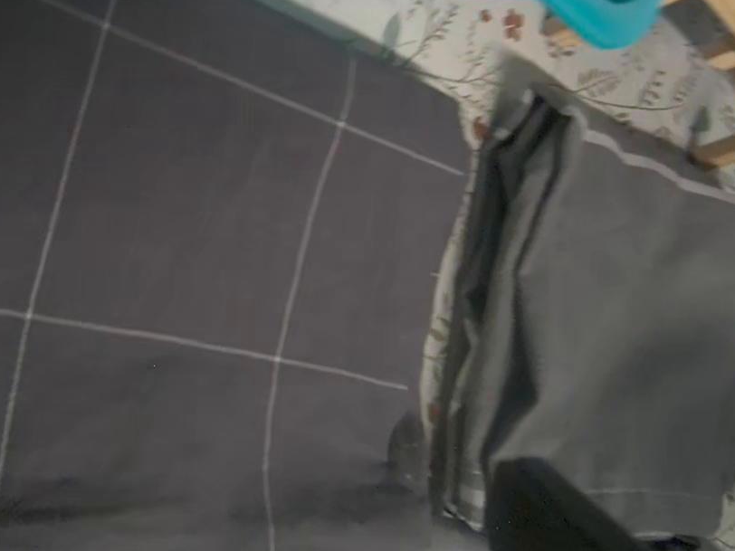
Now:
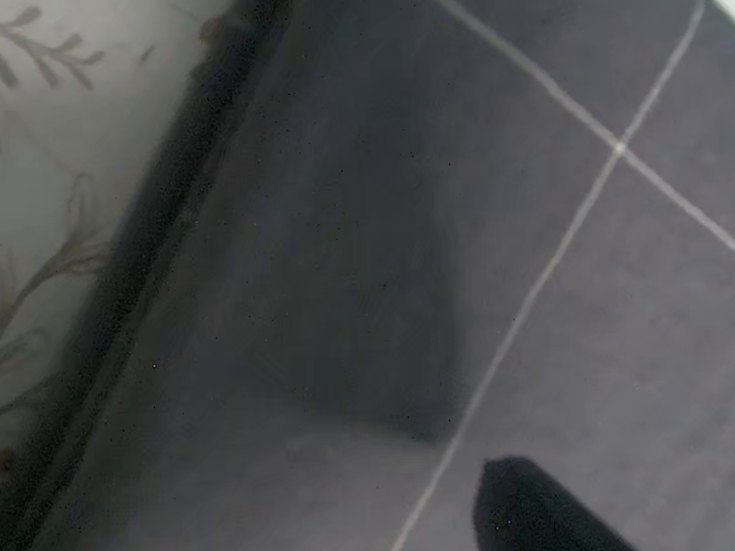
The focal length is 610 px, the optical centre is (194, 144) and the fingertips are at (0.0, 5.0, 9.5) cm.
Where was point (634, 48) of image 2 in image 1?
out of view
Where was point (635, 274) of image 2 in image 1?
[147, 92]
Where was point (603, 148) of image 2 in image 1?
[94, 27]
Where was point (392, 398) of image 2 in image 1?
[3, 182]
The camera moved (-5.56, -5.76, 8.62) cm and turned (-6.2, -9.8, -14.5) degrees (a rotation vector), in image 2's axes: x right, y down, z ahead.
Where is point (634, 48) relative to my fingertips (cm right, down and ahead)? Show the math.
Same point in image 1: out of view, so can't triangulate
Estimated depth ~ 10.1 cm
Right of the camera = (x - centre x) * depth / focal length = (634 - 194) * 10.1 / 610 = 7.3 cm
Down from the camera = (y - centre y) * depth / focal length = (48 - 144) * 10.1 / 610 = -1.6 cm
Offset = (right, down, depth) - fingertips = (7.3, -1.6, 10.1) - (0.0, 5.0, 9.5) = (7.3, -6.6, 0.6) cm
Would closing now pinch that exact spot? no
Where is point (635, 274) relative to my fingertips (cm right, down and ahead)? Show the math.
Same point in image 1: (147, 92)
Lens distortion: small
Without the rotation = (147, 92) rotated by (6.2, 9.8, 14.5) degrees = (274, 28)
Shift in x = 274 - 635 = -361 px
Pixels from centre = 274 - 194 = 80 px
Depth = (focal length * move right - pixels from centre * move ahead) / shift = (610 * (-5.56) - 80 * 8.62) / (-361) = (-3391.6 - 689.6) / (-361) = -4081.2 / (-361) = 11.3 cm
Right of the camera = (x - centre x) * depth / focal length = (635 - 194) * 11.3 / 610 = 8.2 cm
Down from the camera = (y - centre y) * depth / focal length = (274 - 144) * 11.3 / 610 = 2.4 cm
Offset = (right, down, depth) - fingertips = (8.2, 2.4, 11.3) - (0.0, 5.0, 9.5) = (8.2, -2.6, 1.8) cm
Would closing now pinch that exact spot? no
